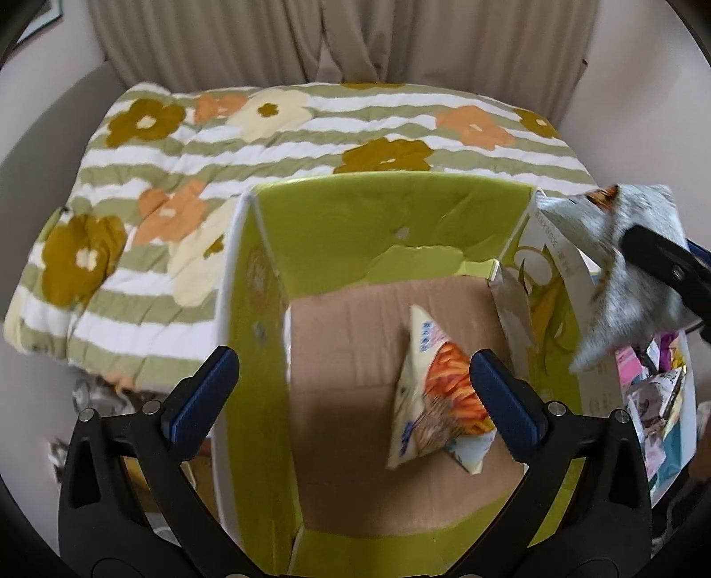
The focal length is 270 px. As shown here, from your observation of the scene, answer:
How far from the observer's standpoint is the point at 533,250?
0.671 ft

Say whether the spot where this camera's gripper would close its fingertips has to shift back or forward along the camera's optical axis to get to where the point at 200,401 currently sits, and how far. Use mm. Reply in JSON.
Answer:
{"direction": "back", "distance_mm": 59}

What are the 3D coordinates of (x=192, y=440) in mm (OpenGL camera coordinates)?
(-51, -51, -62)

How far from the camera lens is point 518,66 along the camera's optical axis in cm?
74.8

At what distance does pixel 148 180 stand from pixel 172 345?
0.432m

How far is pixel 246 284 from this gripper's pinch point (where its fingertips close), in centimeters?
7.6

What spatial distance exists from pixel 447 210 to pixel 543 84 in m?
1.206

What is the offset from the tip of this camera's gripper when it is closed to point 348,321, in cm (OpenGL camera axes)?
(-0.7, -0.7, -11.2)

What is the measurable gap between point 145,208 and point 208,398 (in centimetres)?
64.5

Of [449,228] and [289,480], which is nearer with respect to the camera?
[289,480]

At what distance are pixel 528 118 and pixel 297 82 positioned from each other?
3.018 feet

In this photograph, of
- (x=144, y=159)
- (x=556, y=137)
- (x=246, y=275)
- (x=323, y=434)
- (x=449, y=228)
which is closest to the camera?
(x=246, y=275)

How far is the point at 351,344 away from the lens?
0.232 m

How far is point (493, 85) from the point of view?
0.854 m

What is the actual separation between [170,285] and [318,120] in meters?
0.597

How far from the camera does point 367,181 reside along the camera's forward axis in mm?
181

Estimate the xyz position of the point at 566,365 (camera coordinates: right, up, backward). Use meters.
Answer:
(0.166, -0.072, -0.160)

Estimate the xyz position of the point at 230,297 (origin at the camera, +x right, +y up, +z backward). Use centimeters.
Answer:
(-6.6, -1.2, -13.4)

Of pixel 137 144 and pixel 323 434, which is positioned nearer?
pixel 323 434

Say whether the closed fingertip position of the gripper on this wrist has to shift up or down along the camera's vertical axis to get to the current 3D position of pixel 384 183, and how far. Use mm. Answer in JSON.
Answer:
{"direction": "up", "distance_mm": 99}

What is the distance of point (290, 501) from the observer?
0.504ft

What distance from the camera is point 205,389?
0.076 meters

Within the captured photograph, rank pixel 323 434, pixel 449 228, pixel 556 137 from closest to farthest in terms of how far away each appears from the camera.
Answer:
pixel 323 434, pixel 449 228, pixel 556 137

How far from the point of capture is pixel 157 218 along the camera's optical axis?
50.0 cm

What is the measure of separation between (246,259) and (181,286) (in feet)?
1.256

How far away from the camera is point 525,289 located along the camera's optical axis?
0.219 meters
